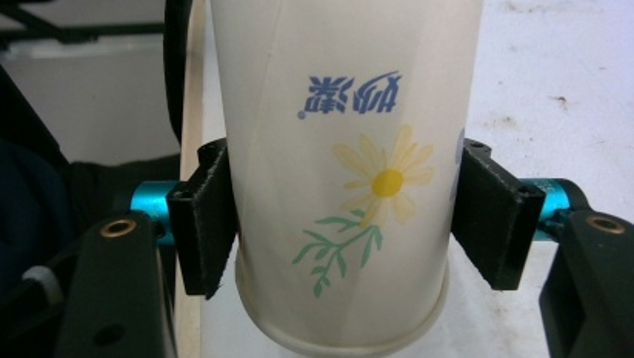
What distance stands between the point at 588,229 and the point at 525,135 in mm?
185

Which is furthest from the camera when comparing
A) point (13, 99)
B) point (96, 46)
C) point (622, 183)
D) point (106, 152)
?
point (96, 46)

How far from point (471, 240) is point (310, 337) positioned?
5.1 centimetres

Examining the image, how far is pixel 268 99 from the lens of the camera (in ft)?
0.231

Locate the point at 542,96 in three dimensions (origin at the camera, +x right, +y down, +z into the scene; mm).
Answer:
(167, -61, 247)

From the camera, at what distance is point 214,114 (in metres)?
0.234

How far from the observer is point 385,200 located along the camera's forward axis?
76mm

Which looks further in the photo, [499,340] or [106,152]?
[106,152]

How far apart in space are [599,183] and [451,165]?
0.610ft

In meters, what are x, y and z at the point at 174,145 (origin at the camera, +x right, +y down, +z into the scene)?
(-0.442, -0.105, 1.032)

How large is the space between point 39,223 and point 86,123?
0.999 metres

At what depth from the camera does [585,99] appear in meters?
0.245

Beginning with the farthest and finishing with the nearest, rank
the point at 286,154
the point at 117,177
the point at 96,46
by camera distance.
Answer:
the point at 96,46, the point at 117,177, the point at 286,154

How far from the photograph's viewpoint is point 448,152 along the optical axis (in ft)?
0.265

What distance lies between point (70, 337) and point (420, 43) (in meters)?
0.076

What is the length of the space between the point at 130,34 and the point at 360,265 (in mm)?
1566

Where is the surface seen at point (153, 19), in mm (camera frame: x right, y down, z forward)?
(-674, -659, 1358)

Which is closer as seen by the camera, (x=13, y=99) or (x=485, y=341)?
(x=485, y=341)

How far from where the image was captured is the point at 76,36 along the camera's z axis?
1.270 m

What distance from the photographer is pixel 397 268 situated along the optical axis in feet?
0.275

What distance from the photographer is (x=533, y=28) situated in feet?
0.955

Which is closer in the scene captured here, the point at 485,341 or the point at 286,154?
the point at 286,154

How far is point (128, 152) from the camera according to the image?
1015 millimetres
